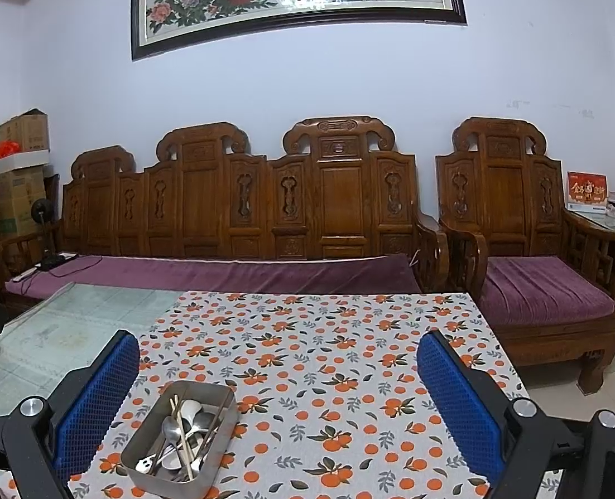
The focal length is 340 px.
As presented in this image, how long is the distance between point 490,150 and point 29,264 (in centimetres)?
256.9

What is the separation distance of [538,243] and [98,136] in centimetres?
251.6

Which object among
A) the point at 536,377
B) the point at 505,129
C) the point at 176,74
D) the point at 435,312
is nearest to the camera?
the point at 435,312

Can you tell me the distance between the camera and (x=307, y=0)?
136.6 centimetres

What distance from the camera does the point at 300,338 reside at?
758 mm

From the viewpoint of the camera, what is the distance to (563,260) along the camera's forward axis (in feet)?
4.33

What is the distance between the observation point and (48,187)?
182.9cm

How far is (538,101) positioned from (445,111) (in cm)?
54.1

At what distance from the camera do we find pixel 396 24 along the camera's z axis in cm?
135.6

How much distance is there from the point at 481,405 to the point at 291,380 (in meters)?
0.58

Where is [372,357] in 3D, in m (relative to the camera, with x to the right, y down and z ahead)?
(0.136, 0.221, 0.676)

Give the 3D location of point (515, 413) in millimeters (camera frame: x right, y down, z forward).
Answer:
(54, 42, 69)

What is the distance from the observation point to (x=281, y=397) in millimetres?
570

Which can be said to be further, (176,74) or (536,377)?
(176,74)

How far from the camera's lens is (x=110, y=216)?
69.49 inches

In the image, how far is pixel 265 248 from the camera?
5.325ft

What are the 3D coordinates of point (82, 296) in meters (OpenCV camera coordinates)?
(-0.760, 0.168, 0.980)

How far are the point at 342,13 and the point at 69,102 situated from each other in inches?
69.96

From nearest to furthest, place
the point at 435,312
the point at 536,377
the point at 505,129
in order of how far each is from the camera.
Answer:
the point at 435,312 → the point at 536,377 → the point at 505,129

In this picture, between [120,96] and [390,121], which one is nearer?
[390,121]

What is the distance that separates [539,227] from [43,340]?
6.546ft

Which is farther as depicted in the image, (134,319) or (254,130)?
(254,130)

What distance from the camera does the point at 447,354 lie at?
0.10 m
